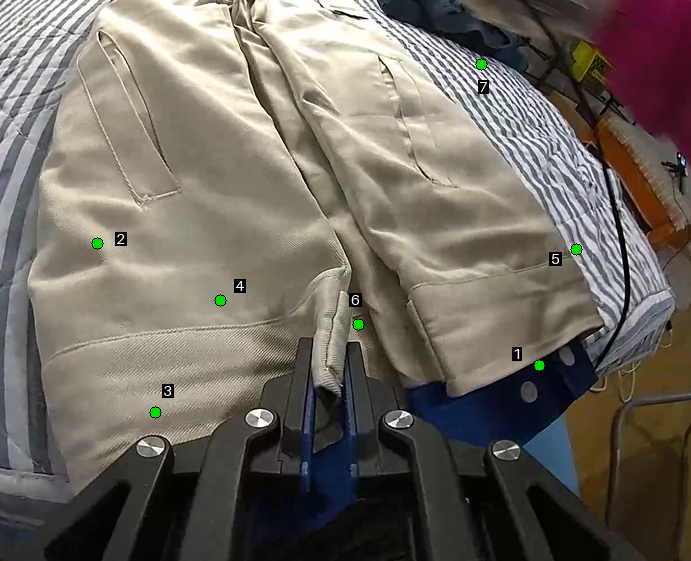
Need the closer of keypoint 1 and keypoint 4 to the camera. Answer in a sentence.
It's keypoint 4.

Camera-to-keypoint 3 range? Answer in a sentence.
I'd estimate 9.0 centimeters.

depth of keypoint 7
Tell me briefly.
Around 45.0 centimeters.

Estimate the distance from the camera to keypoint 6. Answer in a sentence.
It's about 14.6 centimeters away.

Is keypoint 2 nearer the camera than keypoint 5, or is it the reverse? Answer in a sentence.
Keypoint 2 is nearer the lens.

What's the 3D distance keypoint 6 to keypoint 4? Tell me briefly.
roughly 5.8 centimeters

